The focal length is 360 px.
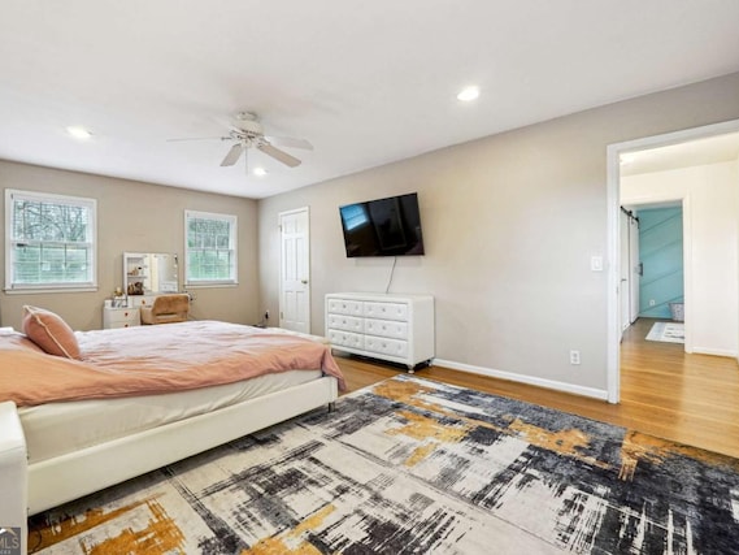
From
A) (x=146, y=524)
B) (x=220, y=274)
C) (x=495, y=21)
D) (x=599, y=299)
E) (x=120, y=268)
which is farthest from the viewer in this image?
(x=220, y=274)

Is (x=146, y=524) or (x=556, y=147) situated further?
(x=556, y=147)

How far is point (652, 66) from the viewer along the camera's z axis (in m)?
2.56

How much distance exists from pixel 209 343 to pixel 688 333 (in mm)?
5740

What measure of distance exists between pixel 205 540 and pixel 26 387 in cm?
103

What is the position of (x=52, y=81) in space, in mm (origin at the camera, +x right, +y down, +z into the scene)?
(-2245, -1386, 2451)

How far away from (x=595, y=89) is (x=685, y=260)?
11.2ft

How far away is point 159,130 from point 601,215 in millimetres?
4076

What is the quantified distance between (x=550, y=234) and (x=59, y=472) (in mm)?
3829

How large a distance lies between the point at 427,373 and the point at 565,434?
1627mm

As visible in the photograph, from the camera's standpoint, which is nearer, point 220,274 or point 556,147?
point 556,147

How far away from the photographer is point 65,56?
2177 millimetres

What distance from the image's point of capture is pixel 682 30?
2175mm

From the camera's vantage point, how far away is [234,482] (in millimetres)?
1910

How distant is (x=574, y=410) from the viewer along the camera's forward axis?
117 inches

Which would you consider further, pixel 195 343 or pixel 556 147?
pixel 556 147

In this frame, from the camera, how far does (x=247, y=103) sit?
9.44ft

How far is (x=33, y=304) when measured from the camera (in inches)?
169

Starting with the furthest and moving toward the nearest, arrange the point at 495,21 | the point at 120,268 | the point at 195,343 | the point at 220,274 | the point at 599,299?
the point at 220,274
the point at 120,268
the point at 599,299
the point at 195,343
the point at 495,21

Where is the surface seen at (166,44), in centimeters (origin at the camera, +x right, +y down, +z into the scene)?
(-122, -139, 211)

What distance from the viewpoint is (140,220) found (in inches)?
205

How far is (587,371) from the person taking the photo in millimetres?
3270

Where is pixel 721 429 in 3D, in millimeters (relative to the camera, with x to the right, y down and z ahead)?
(2422, 1050, 2614)
